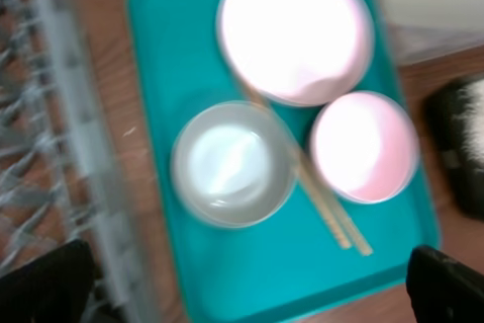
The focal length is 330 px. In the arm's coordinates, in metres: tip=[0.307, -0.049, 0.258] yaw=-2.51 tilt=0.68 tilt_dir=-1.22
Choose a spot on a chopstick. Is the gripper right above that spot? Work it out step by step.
Chopstick: at (339, 222)
Where the gripper would land: (194, 220)
Gap right in the picture ≈ 0.164 m
Gap up in the picture ≈ -0.002 m
Picture right, in the arm's axes = (cos(yaw), sin(yaw)) = (cos(-2.51), sin(-2.51)) = (-0.807, -0.590)
Picture up, in the arm's axes = (-sin(yaw), cos(yaw)) = (0.590, -0.807)
Move = gap right × picture right + gap up × picture up = 0.164 × (-0.807, -0.590) + (-0.002) × (0.590, -0.807) = (-0.134, -0.095) m
New position = tip + move = (0.307, -0.049) + (-0.134, -0.095) = (0.173, -0.144) m
Distance to move = √((-0.134)² + (-0.095)²) = 0.164 m
Lined up (within 0.02 m)? 0.164 ≥ 0.02, so no
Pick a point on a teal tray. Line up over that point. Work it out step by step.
Teal tray: at (267, 272)
Where the gripper would land: (194, 220)
Gap right in the picture ≈ 0.079 m
Gap up in the picture ≈ -0.056 m
Picture right, in the arm's axes = (cos(yaw), sin(yaw)) = (cos(-2.51), sin(-2.51)) = (-0.807, -0.590)
Picture up, in the arm's axes = (-sin(yaw), cos(yaw)) = (0.590, -0.807)
Move = gap right × picture right + gap up × picture up = 0.079 × (-0.807, -0.590) + (-0.056) × (0.590, -0.807) = (-0.097, -0.001) m
New position = tip + move = (0.307, -0.049) + (-0.097, -0.001) = (0.210, -0.050) m
Distance to move = √((-0.097)² + (-0.001)²) = 0.097 m
Lined up before the move (within 0.02 m)? 0.097 ≥ 0.02, so no
